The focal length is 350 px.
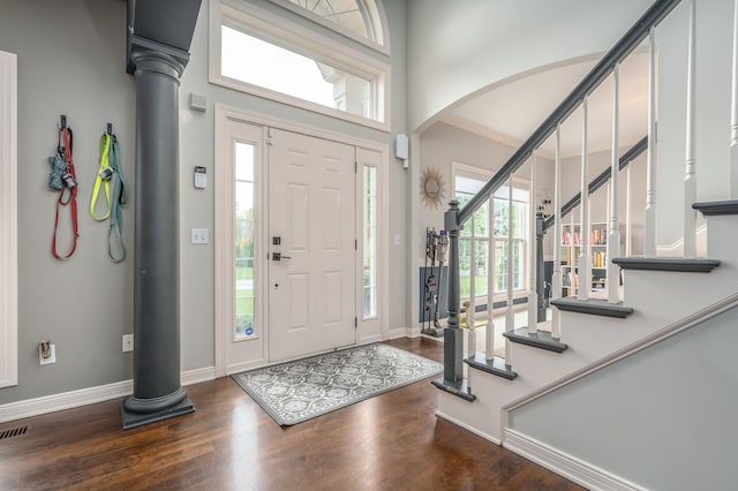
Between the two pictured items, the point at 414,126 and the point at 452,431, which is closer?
the point at 452,431

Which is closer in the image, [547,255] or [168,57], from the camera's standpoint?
[168,57]

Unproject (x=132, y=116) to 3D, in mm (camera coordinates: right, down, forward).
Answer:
(-1714, -930, 2547)

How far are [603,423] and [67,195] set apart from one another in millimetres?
3295

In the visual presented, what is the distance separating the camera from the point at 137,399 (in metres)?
2.21

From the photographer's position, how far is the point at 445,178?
471 centimetres

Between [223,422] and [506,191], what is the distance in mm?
5006

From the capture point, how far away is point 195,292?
2.76 meters

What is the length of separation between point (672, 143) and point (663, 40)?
2.00 ft

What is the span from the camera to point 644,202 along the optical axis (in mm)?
5316

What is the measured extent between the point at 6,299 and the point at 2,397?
1.98 feet

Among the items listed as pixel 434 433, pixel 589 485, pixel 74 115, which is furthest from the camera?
pixel 74 115

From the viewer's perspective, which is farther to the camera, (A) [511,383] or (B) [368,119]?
(B) [368,119]

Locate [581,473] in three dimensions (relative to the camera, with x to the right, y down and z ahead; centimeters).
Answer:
(95, 102, 157)

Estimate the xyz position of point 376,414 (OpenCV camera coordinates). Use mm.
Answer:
(48, 1072, 2234)

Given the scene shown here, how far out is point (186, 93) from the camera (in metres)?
2.72

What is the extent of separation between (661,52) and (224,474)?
3.25 meters

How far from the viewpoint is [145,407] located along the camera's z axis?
7.10ft

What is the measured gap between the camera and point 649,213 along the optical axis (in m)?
1.37

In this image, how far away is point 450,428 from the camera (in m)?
2.05

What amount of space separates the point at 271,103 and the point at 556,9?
2405 mm

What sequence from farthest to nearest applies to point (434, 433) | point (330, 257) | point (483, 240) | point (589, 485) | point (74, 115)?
point (483, 240)
point (330, 257)
point (74, 115)
point (434, 433)
point (589, 485)

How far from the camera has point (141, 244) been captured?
7.29 feet
